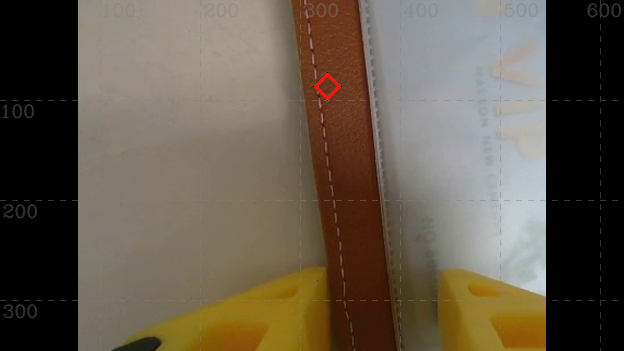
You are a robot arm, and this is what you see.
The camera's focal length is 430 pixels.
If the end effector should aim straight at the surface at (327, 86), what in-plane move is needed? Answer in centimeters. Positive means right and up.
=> -1.1, 4.2
